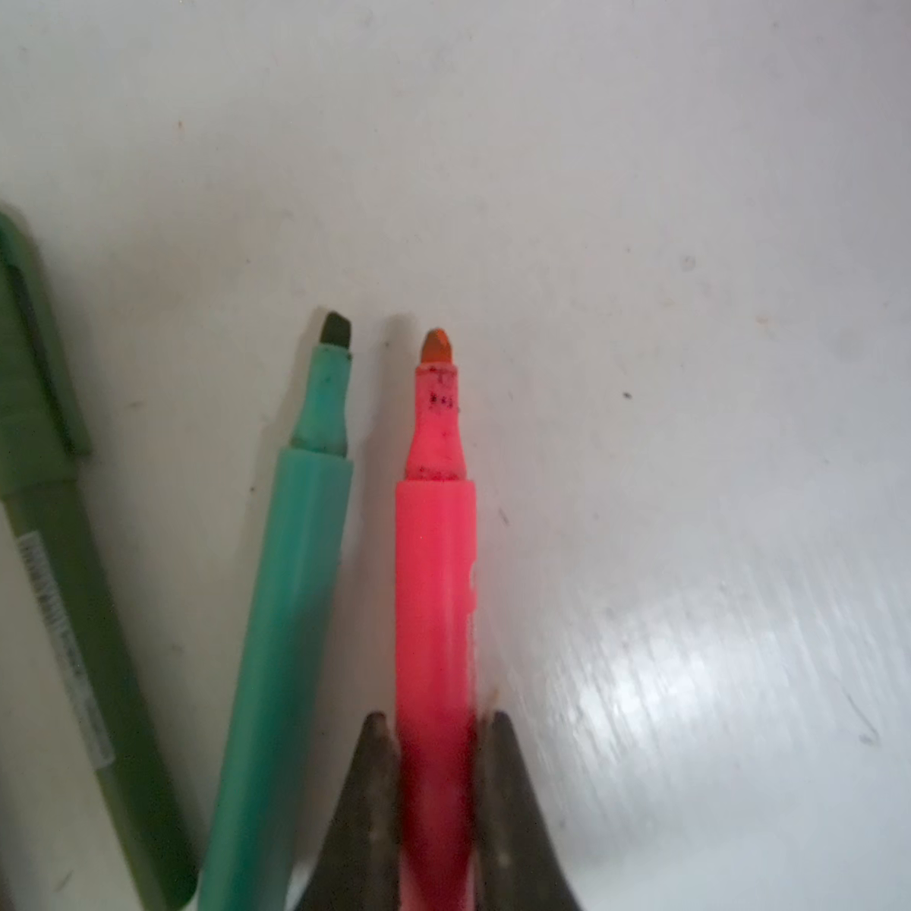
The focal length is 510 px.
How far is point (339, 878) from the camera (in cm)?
6.0
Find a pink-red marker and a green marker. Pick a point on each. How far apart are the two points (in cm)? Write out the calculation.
Pink-red marker: pixel (436, 495), depth ≈ 8.7 cm
Green marker: pixel (254, 824), depth ≈ 9.3 cm
Difference in the image plane ≈ 6.6 cm
Depth difference = 9.3 - 8.7 = 0.6 cm
Distance = sqrt(difference in the image plane^2 + depth difference^2) = sqrt(6.6^2 + 0.6^2) = 6.6 cm
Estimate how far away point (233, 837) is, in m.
0.093
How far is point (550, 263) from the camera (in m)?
0.106
